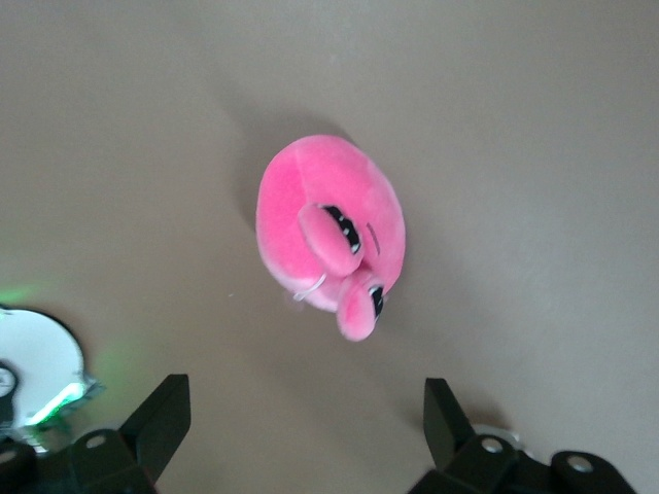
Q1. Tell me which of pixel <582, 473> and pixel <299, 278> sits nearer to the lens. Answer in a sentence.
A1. That's pixel <582, 473>.

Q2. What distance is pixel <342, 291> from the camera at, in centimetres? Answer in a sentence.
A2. The depth is 34.5 centimetres.

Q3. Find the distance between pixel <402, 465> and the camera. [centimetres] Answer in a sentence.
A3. Pixel <402, 465> sits about 62.9 centimetres away.

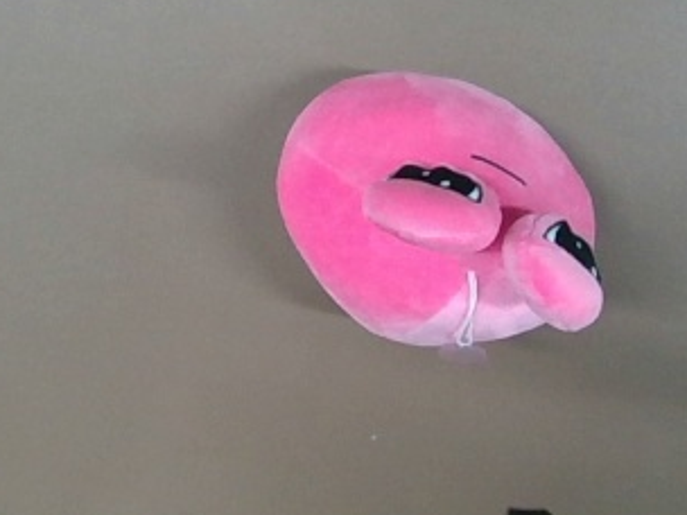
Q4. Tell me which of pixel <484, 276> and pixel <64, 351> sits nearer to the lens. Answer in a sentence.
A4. That's pixel <484, 276>.

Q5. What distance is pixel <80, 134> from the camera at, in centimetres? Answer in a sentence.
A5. The depth is 58.6 centimetres.

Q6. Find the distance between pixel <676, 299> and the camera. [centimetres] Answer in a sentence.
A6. Pixel <676, 299> sits about 61.0 centimetres away.

